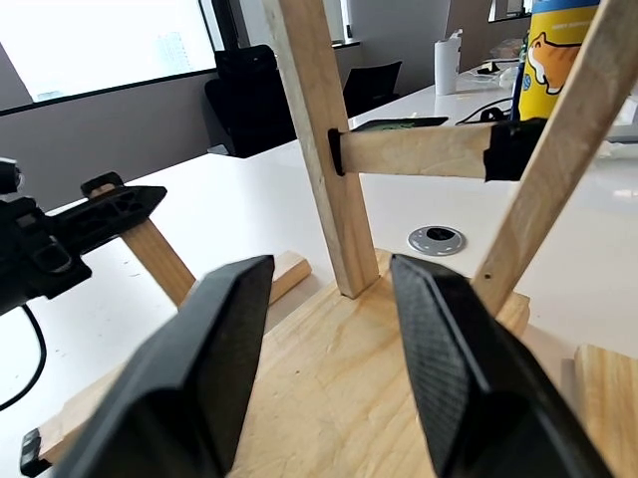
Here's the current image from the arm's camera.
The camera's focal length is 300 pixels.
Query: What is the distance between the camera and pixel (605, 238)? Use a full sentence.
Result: Relative to the camera, pixel (605, 238) sits at a depth of 29 centimeters.
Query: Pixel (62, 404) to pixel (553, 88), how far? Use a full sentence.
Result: Measured in 3D, the distance from pixel (62, 404) to pixel (553, 88) is 62 centimeters.
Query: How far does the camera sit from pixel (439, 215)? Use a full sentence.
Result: In this image, the depth of pixel (439, 215) is roughly 37 centimeters.
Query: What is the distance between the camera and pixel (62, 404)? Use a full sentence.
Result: Pixel (62, 404) is at a depth of 22 centimeters.
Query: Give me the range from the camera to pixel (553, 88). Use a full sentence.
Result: In camera coordinates, pixel (553, 88) has a depth of 39 centimeters.
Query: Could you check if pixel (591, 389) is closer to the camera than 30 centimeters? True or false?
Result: true
